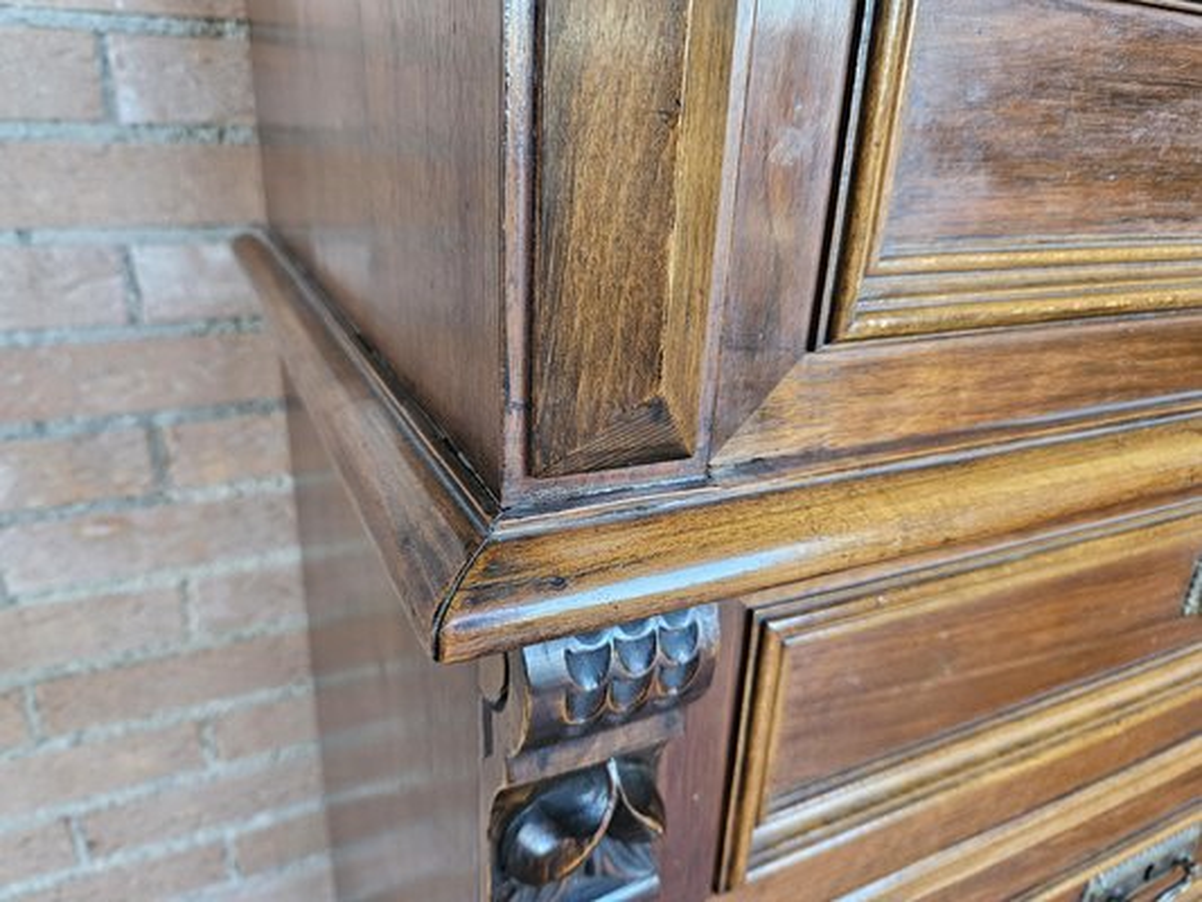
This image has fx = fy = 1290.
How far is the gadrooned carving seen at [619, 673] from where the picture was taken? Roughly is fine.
I'd say 43 cm.
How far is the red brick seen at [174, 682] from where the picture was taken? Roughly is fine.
I'd say 95 cm.
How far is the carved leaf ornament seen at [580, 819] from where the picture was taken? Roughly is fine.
I'd say 47 cm.
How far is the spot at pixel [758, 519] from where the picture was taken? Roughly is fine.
I'd say 45 cm.
